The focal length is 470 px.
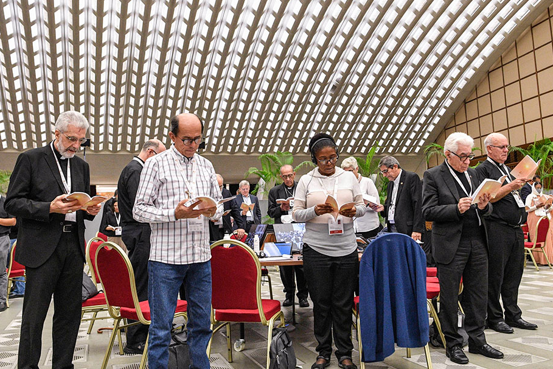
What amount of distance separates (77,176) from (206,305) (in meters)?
1.25

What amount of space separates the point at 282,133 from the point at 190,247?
23.9 metres

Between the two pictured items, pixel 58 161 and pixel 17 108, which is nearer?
pixel 58 161

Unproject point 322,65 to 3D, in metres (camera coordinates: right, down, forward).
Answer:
(2.16, -5.57, 22.10)

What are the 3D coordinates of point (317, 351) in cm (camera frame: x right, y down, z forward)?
(30, 121, 338)

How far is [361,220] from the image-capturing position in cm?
553

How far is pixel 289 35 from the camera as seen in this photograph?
1982 cm

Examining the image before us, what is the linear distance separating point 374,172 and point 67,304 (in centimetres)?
1189

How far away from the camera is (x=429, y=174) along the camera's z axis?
3.57 m

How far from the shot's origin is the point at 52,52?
18.2m

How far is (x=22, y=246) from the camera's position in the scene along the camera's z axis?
277cm

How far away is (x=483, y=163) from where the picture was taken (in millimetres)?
4182

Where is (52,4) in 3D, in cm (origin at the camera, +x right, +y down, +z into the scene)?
(-761, -611, 1587)

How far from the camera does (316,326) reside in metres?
3.24

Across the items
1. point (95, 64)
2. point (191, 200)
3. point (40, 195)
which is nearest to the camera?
point (191, 200)

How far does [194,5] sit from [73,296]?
1582 centimetres

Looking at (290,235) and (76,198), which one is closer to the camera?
(76,198)

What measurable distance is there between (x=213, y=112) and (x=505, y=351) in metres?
21.8

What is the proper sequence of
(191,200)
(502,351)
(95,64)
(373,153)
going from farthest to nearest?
(95,64)
(373,153)
(502,351)
(191,200)

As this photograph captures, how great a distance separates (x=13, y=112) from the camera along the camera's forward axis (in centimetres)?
2090

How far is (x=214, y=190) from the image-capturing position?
2.78 meters

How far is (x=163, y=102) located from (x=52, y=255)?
20380 mm
